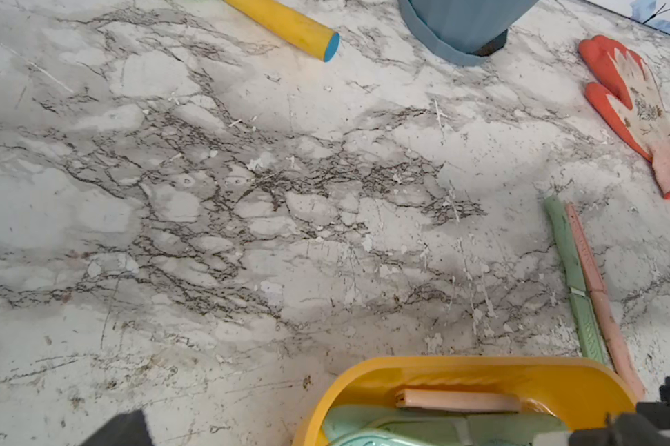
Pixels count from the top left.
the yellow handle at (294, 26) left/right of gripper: left
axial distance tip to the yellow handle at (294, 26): 13.1 inches
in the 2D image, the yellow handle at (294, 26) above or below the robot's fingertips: above
